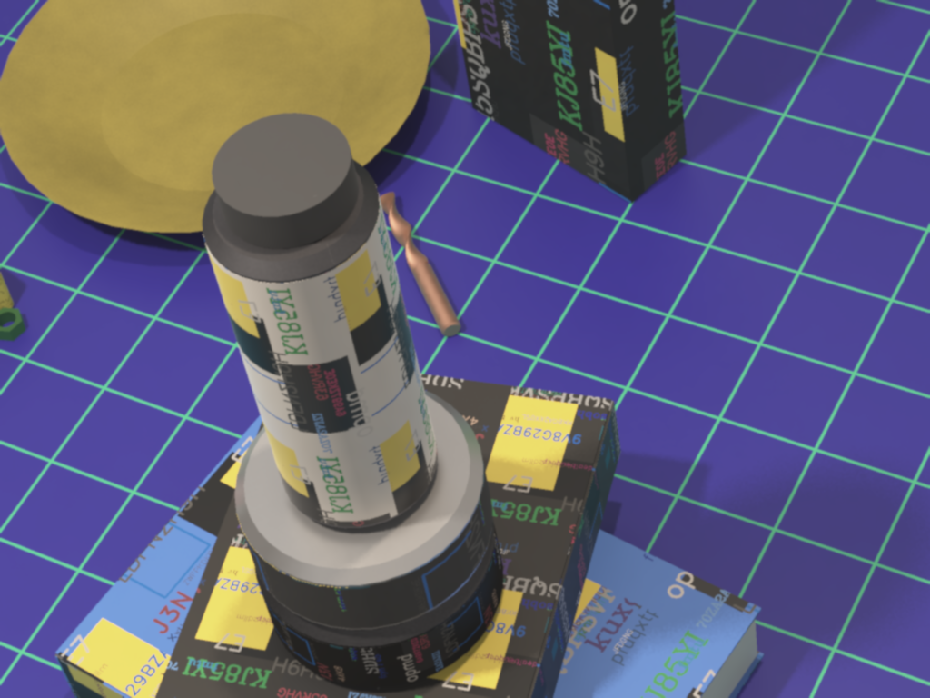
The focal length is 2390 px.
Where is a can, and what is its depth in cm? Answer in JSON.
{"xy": [331, 363], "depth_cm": 71.9}
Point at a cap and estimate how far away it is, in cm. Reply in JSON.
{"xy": [285, 180], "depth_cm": 68.8}
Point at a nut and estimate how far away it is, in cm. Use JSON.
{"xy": [13, 328], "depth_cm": 104.0}
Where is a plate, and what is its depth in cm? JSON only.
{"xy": [189, 82], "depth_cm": 112.6}
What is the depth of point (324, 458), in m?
0.756
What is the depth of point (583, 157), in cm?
105.1
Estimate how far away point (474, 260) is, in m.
1.039
